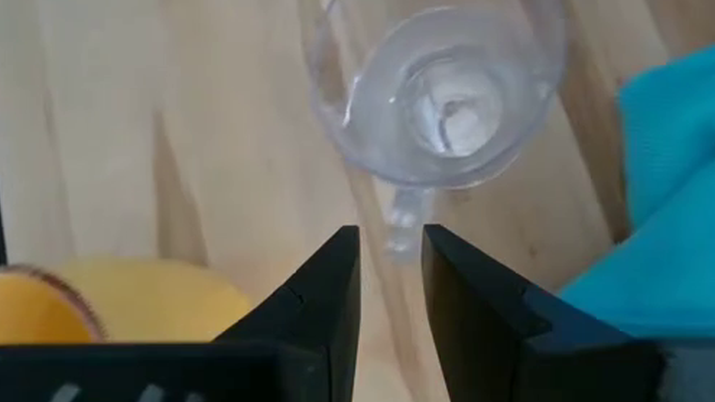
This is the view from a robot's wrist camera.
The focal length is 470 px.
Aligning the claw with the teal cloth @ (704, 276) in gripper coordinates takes 109 millimetres right and 35 millimetres down.
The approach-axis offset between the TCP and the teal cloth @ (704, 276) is 38 millimetres.
